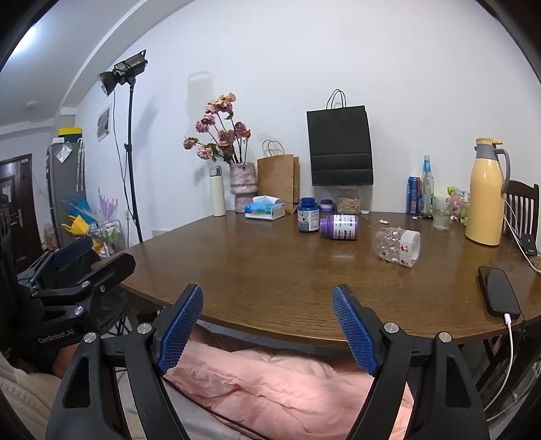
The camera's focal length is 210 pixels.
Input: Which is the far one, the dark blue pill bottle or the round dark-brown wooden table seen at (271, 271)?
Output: The dark blue pill bottle
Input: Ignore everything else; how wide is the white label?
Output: 5.6 cm
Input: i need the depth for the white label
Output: 50.2 cm
